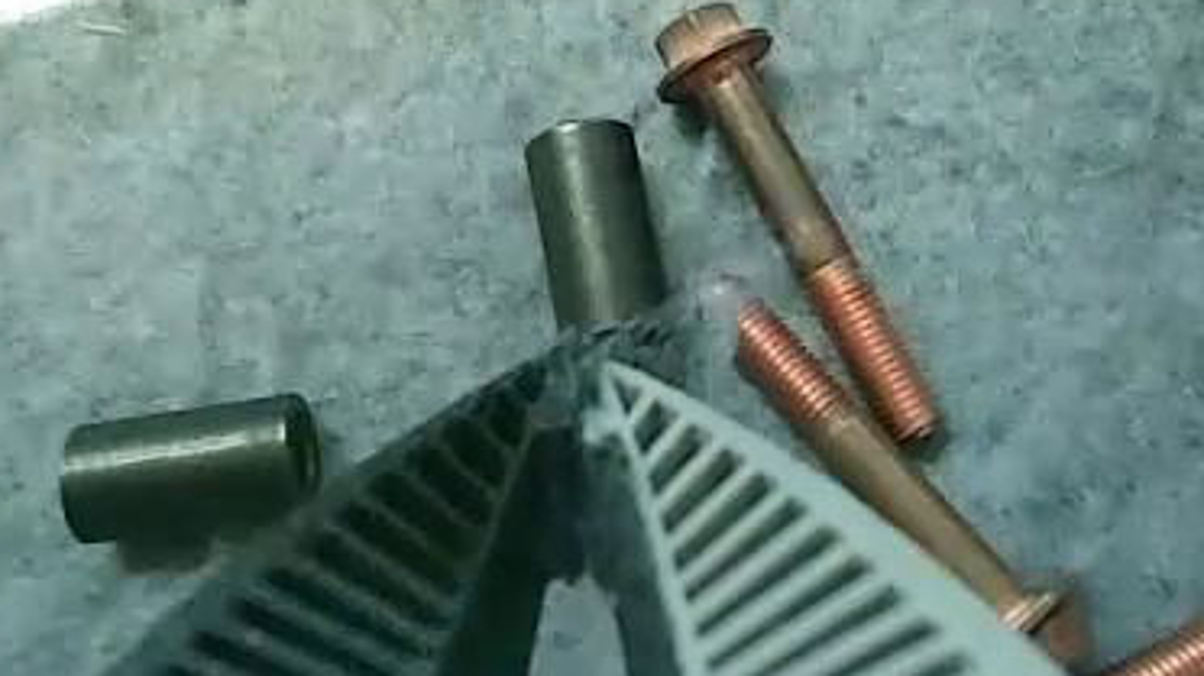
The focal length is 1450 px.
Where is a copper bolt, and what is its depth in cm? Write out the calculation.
Pixel: (775, 360)
Endpoints: (736, 330), (1082, 657)
Size in pixels = √((1082 - 736)² + (657 - 330)²) = 476 px
Physical size ≈ 6.7 cm
Depth = focal length · physical size / size in pixels = 1450 · 6.7 / 476 = 20.4 cm
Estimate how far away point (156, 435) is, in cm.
21.3
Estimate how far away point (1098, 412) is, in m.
0.222
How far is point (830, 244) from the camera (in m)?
0.225
